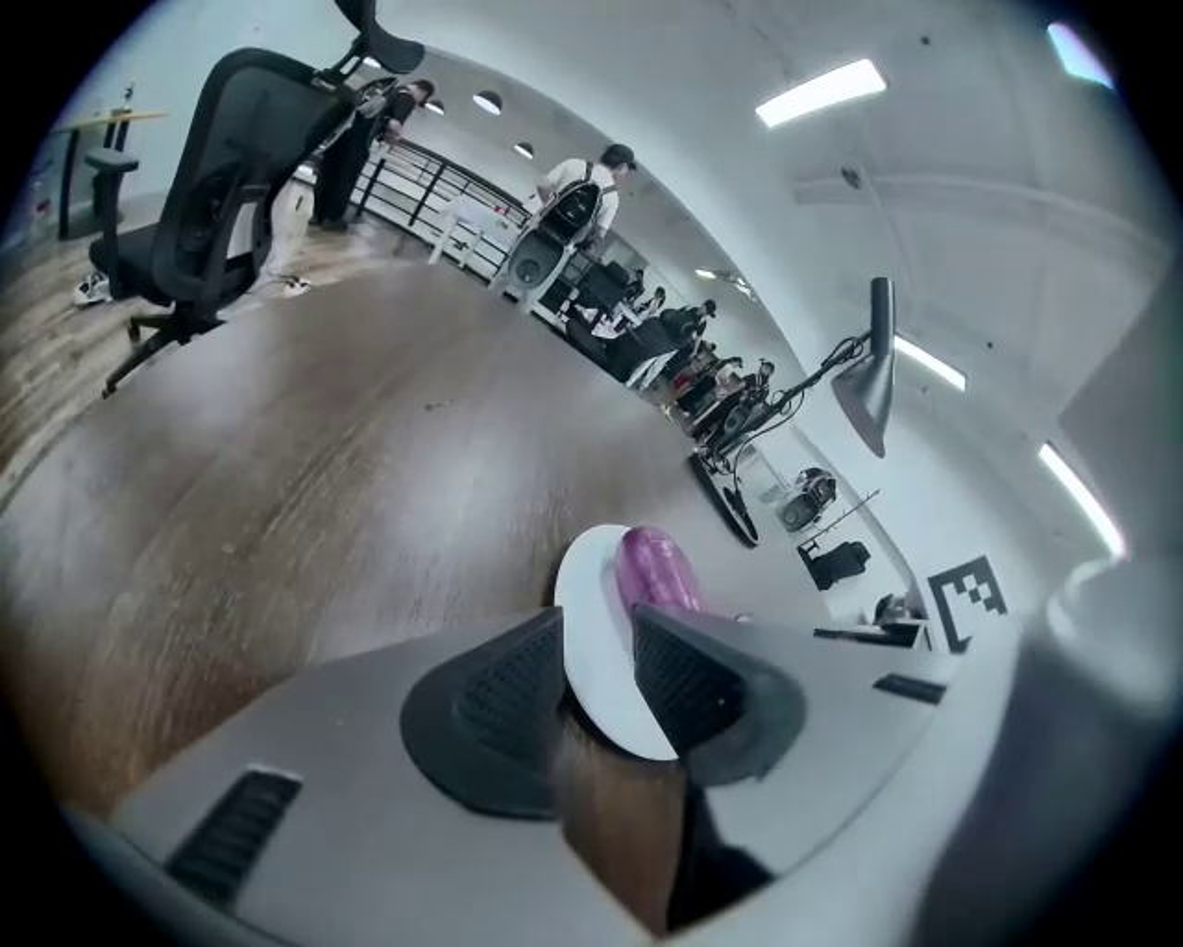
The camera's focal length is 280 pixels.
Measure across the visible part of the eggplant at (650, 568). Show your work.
Physical size ≈ 4.7 cm
Opposite edges: (615, 570), (689, 566)
Size in the image = √((689 - 615)² + (570 - 566)²) = 74 px
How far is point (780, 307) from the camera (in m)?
3.087
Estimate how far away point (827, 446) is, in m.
3.522
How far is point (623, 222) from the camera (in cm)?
312.4
